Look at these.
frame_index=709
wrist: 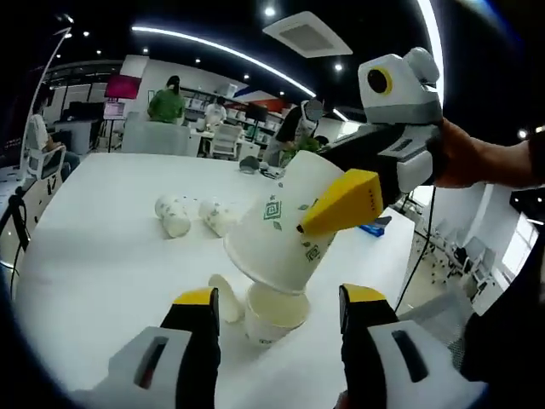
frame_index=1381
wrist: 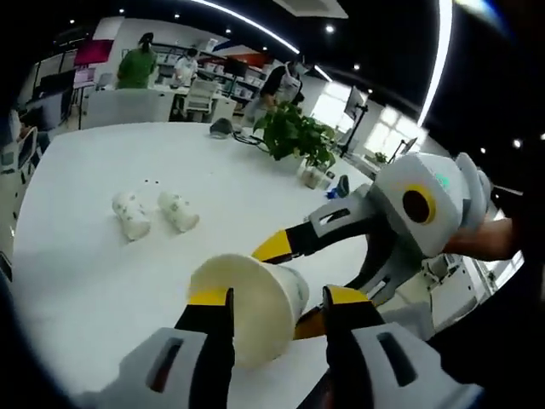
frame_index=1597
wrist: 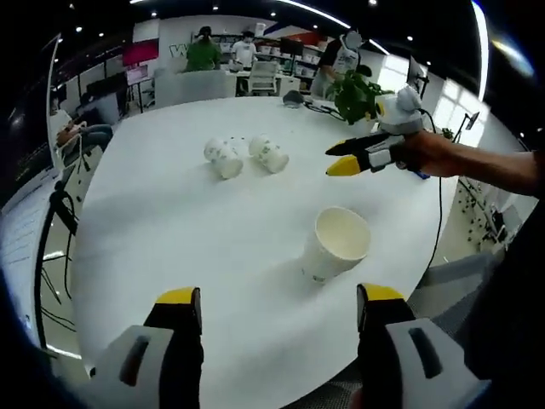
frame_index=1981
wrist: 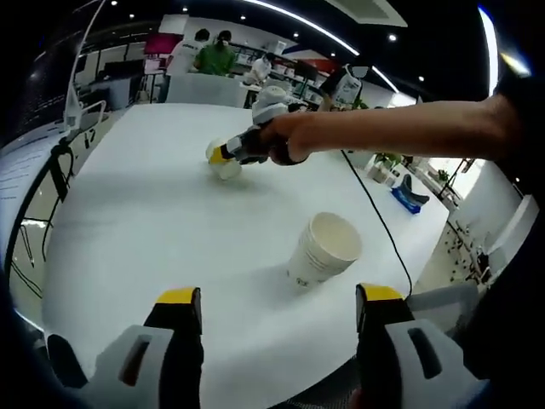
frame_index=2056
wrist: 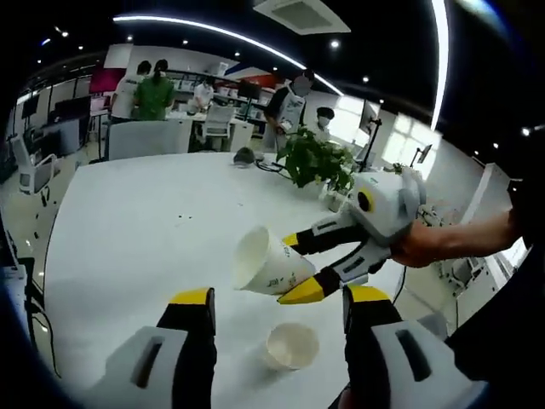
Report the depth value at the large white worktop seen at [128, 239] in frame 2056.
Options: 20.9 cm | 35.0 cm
35.0 cm
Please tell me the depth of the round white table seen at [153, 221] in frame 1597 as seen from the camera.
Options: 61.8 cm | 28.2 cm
28.2 cm
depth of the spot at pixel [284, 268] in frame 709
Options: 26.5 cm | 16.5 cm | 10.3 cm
10.3 cm
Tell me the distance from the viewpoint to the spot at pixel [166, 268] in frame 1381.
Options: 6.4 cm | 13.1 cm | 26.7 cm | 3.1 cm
26.7 cm
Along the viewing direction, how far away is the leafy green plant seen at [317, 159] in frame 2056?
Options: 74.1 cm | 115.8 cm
74.1 cm
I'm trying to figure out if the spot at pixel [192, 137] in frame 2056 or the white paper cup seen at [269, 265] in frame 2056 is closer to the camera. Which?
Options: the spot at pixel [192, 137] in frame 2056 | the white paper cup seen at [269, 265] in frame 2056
the white paper cup seen at [269, 265] in frame 2056
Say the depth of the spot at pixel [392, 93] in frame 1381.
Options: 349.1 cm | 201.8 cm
349.1 cm
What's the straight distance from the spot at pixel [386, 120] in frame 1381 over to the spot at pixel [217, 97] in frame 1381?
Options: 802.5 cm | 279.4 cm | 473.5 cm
473.5 cm
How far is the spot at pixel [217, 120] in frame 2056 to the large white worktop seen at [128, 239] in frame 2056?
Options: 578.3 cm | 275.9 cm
275.9 cm
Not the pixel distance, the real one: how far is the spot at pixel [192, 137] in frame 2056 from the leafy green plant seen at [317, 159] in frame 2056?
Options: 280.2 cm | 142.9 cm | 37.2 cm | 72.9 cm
280.2 cm
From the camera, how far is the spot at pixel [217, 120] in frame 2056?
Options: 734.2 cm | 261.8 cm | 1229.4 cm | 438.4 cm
261.8 cm
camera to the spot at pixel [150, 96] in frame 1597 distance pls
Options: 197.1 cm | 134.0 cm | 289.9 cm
289.9 cm
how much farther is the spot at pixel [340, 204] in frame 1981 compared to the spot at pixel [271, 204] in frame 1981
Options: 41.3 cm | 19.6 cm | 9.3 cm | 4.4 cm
9.3 cm
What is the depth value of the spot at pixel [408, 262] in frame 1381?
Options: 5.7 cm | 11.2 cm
11.2 cm
